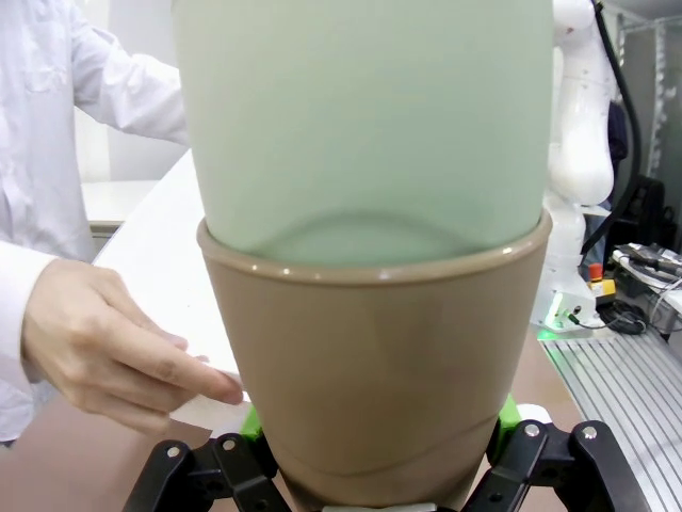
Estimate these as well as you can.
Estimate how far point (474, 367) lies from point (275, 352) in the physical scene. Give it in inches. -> 1.5 in
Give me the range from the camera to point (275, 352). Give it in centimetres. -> 7.1 cm
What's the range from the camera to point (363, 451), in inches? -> 3.0 in
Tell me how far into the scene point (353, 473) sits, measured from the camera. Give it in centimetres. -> 8.1 cm
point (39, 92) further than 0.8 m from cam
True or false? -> false
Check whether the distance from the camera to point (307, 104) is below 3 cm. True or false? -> false
